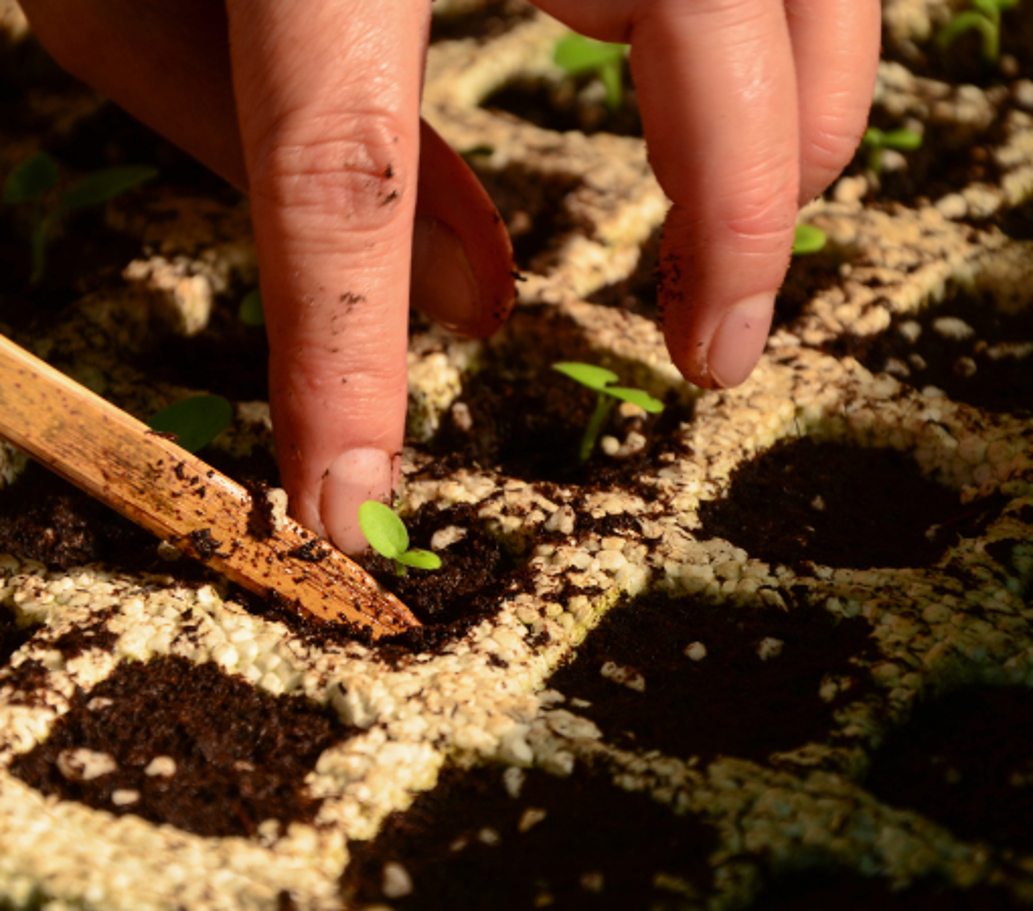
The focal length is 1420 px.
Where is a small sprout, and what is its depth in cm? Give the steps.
Location: (604, 399)
Edges: (560, 363), (657, 413)
Size in the image = √((657 − 560)² + (413 − 363)²) = 109 px
Real size ≈ 1.3 cm
Distance from the camera = focal length × real size ÷ size in the image = 1420 × 1.3 ÷ 109 = 16.9 cm
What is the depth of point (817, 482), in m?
0.171
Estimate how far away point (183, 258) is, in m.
0.193
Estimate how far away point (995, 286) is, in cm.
20.0
